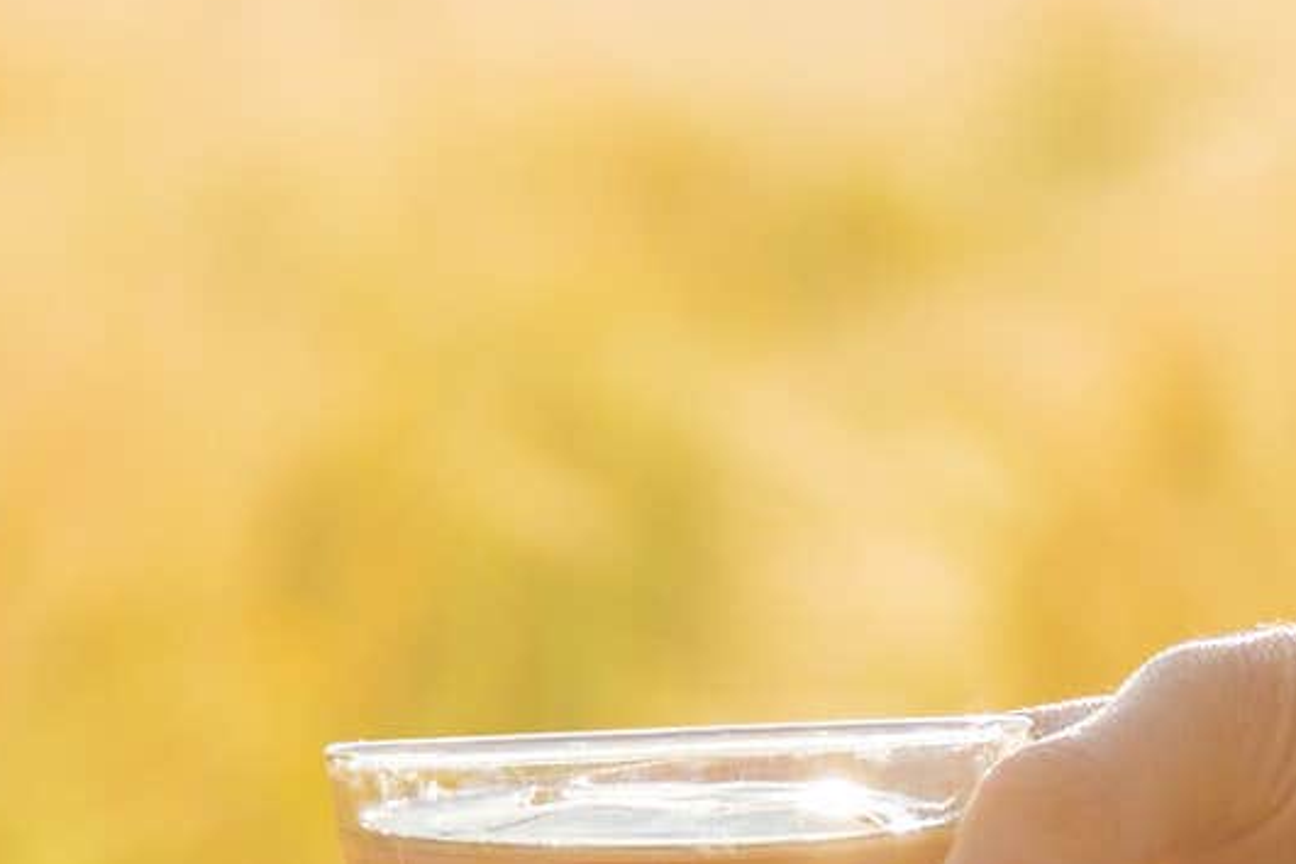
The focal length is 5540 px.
<question>How far apart are the glass rim at (x=667, y=743) and the surface at (x=613, y=804) in real space, point to point?</question>
<answer>approximately 0.4 in</answer>
<question>How much distance separates the camera from the glass rim at (x=667, y=743)?</question>
<answer>approximately 24.7 in</answer>
<question>What depth would a depth sensor at the camera report for the surface at (x=613, y=804)?</question>
<answer>approximately 24.7 in</answer>
<question>Along the viewing direction, how far away is the surface at (x=718, y=860)?</question>
<answer>approximately 24.4 in</answer>
<question>Range to the surface at (x=1221, y=767)?</question>
<answer>approximately 27.9 in</answer>
<question>Tell me the distance from the viewpoint to the surface at (x=377, y=826).</question>
<answer>approximately 25.4 in</answer>
